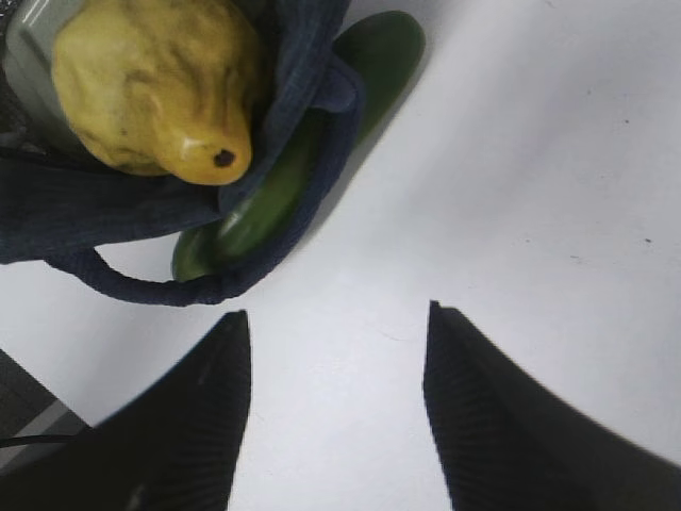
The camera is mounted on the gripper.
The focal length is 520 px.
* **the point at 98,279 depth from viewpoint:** 19.5 centimeters
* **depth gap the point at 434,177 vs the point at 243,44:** 9.9 centimeters
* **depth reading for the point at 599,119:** 25.7 centimeters
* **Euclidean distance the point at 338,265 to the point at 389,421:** 8.7 centimeters
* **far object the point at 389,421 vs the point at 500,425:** The point at 389,421
